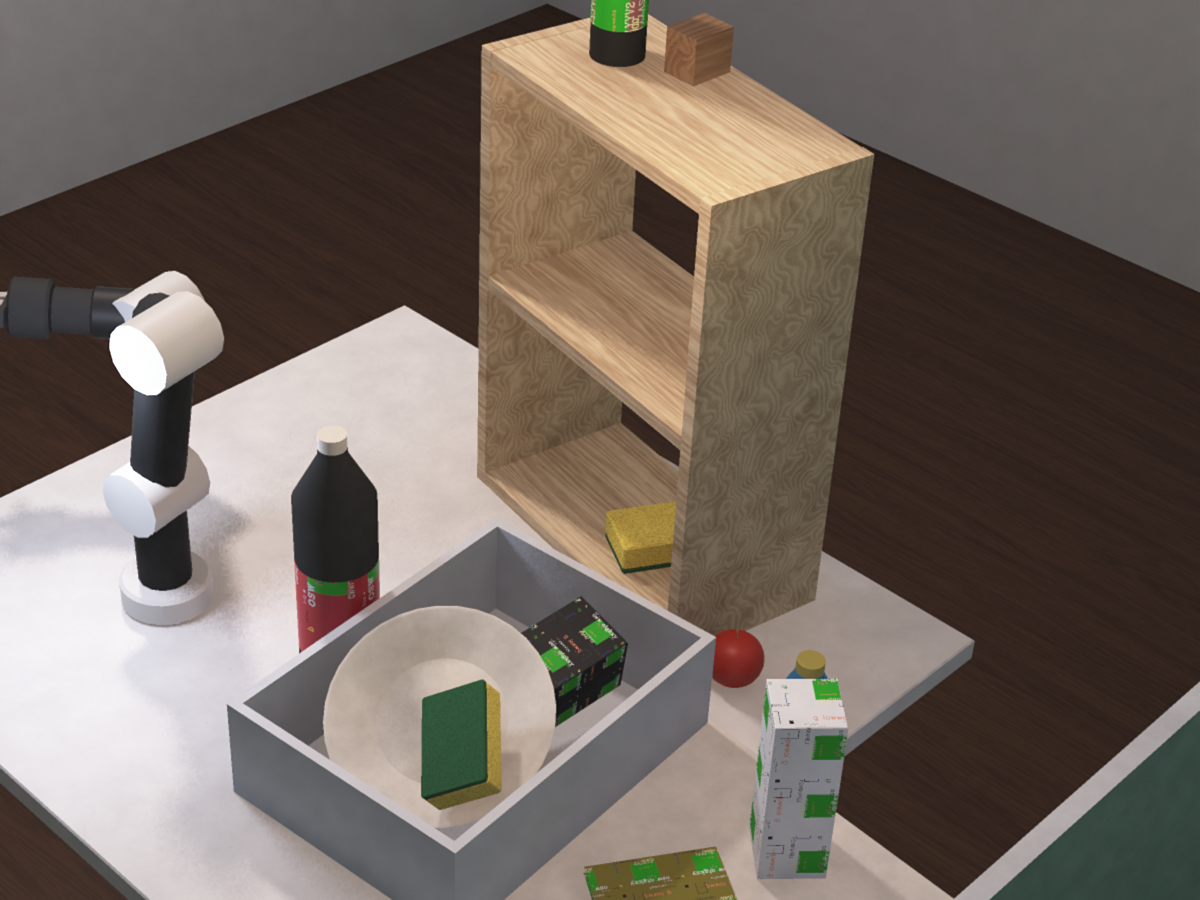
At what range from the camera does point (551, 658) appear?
2136mm

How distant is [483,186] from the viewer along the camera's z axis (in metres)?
2.356

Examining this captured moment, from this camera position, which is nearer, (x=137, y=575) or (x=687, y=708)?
(x=687, y=708)

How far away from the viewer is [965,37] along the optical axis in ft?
14.953

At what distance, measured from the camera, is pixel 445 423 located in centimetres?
268.6

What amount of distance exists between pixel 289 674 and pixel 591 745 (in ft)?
1.030

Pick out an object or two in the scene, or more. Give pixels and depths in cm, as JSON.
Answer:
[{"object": "plate", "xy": [423, 668], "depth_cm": 213.2}, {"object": "block", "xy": [698, 49], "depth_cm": 218.4}]

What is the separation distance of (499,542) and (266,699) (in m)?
0.347

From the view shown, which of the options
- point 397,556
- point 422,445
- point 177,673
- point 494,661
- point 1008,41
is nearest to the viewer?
point 494,661

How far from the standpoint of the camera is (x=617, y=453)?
2.620 m

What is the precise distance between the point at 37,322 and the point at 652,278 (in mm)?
698

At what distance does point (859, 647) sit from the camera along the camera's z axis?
7.776 feet

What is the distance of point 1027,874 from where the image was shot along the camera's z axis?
5.655 feet

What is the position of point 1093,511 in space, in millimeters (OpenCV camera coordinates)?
(876, 109, 3774)

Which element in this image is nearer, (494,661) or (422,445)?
(494,661)

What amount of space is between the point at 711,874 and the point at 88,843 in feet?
2.003

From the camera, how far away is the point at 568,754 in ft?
6.696

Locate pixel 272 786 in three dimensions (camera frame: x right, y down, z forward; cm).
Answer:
(-32.2, 33.1, 209.2)
